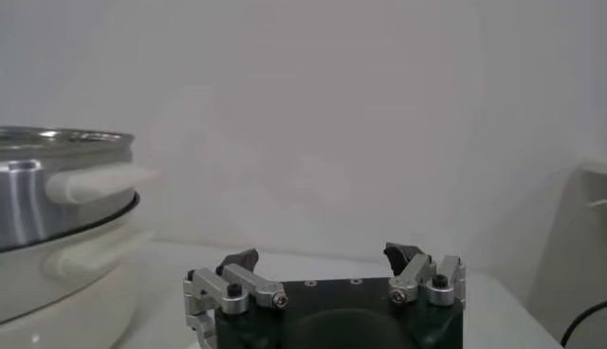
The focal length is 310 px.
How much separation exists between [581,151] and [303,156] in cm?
45.4

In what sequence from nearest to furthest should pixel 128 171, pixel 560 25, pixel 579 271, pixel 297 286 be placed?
pixel 297 286 < pixel 128 171 < pixel 560 25 < pixel 579 271

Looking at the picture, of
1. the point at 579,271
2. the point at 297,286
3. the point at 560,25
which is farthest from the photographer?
the point at 579,271

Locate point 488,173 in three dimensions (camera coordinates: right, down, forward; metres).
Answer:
(0.309, -0.012, 0.525)

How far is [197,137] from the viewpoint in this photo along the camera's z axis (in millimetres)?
575

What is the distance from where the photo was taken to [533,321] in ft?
1.410

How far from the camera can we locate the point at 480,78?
49.5cm

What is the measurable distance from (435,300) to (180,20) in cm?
58.3

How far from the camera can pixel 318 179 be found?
0.565 m

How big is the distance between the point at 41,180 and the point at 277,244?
1.363 ft

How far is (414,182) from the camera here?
544 millimetres

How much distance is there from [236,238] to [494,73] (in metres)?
0.533

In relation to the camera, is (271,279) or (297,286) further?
(271,279)

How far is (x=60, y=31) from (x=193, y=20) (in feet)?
0.841

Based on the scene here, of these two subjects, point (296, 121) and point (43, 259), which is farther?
point (296, 121)

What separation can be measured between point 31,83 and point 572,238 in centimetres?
101.4

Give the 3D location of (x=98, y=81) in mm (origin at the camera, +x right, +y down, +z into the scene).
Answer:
(-385, -184, 573)

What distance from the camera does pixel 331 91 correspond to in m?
0.528

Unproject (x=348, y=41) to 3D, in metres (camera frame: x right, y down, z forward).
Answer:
(0.069, -0.227, 0.508)

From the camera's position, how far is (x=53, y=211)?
243 mm

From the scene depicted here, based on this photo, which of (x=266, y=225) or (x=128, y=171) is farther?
(x=266, y=225)

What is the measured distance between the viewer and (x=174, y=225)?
0.623 metres

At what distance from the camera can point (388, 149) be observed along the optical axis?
0.537m
